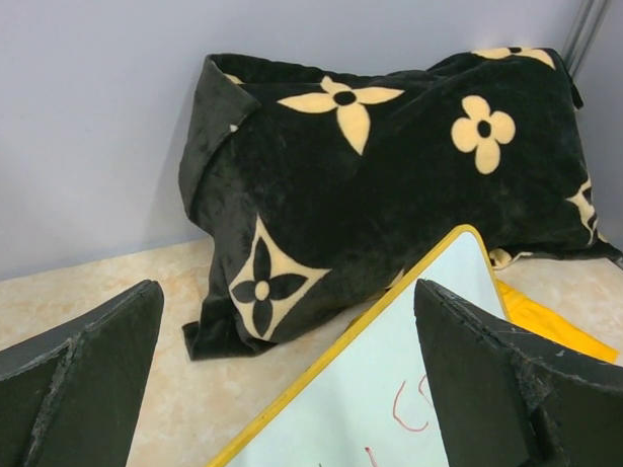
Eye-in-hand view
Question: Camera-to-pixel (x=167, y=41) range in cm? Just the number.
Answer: 55.0

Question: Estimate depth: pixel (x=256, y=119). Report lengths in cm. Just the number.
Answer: 53.1

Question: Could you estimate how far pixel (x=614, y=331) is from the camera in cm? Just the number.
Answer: 62.9

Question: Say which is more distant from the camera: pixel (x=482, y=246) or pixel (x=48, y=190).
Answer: pixel (x=48, y=190)

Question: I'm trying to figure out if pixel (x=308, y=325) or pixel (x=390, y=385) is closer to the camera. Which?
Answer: pixel (x=390, y=385)

